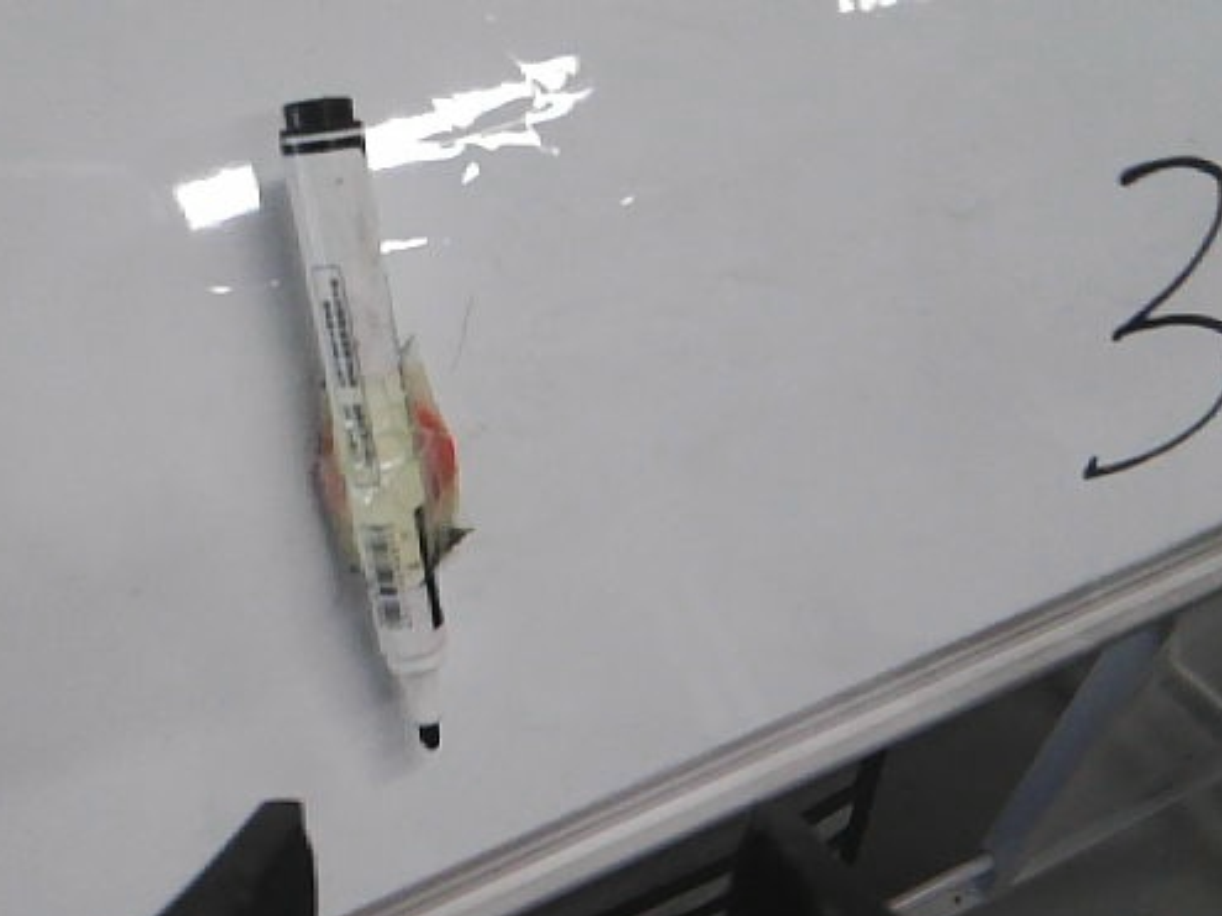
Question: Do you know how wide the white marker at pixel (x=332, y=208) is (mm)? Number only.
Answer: 17

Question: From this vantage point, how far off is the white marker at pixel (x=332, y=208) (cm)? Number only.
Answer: 23

